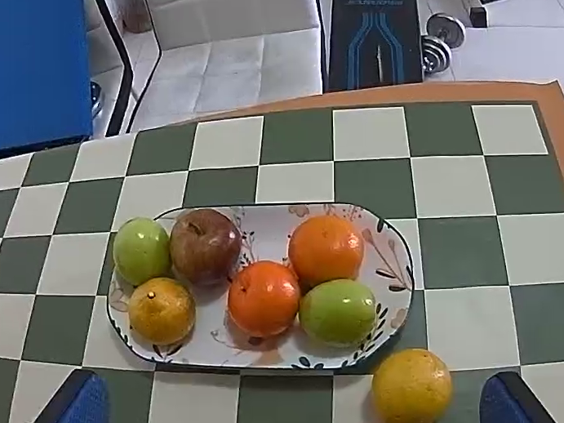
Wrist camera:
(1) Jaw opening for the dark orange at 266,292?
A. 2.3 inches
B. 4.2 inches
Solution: A. 2.3 inches
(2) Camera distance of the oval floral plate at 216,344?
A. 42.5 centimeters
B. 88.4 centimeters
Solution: A. 42.5 centimeters
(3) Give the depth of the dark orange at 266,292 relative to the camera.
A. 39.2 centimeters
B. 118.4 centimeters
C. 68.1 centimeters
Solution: A. 39.2 centimeters
